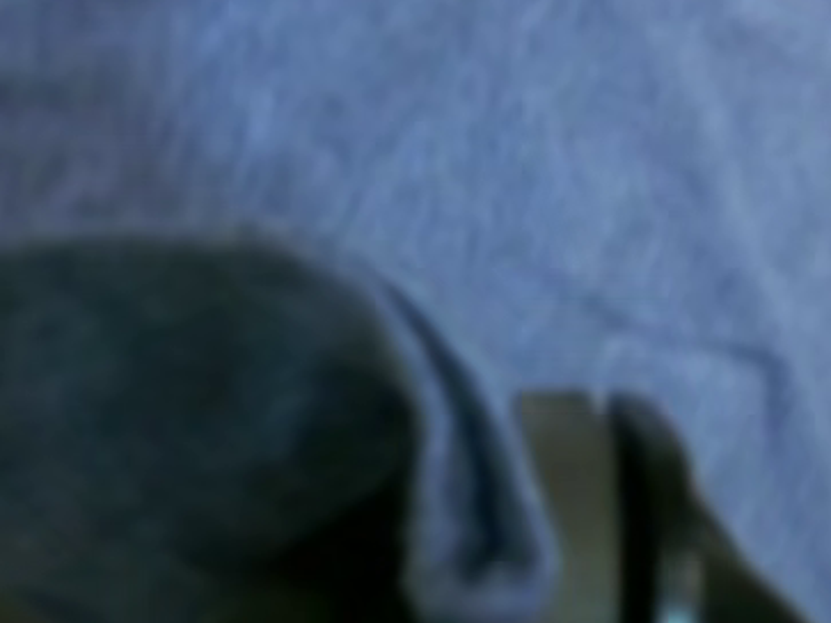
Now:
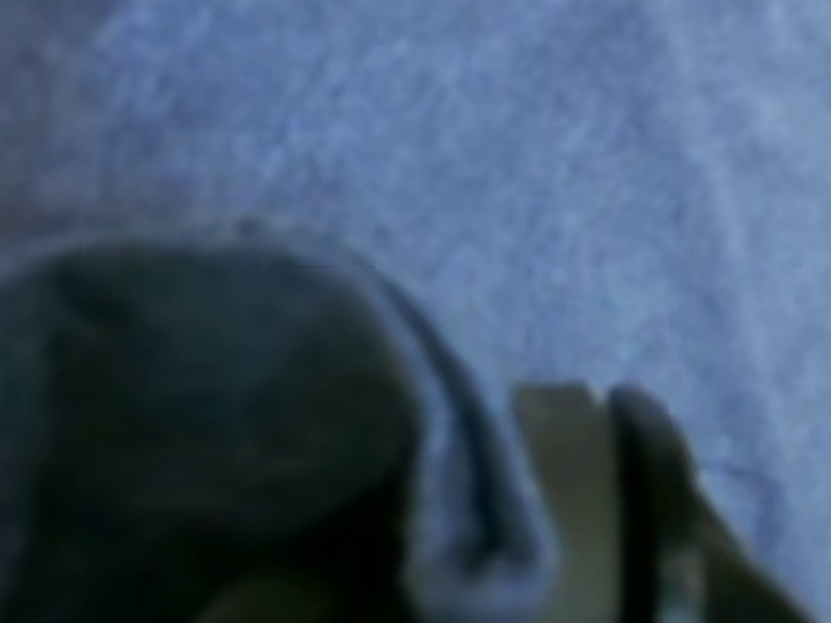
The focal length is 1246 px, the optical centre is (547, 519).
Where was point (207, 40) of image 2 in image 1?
out of view
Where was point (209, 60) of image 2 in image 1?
out of view
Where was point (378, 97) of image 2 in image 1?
out of view
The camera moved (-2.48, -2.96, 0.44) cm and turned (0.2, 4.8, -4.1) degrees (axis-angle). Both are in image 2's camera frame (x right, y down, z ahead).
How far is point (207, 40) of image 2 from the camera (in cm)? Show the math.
In image 1: out of view, so can't triangulate
Depth ≈ 19.8 cm
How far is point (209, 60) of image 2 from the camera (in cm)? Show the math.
In image 1: out of view, so can't triangulate
Depth ≈ 19.9 cm
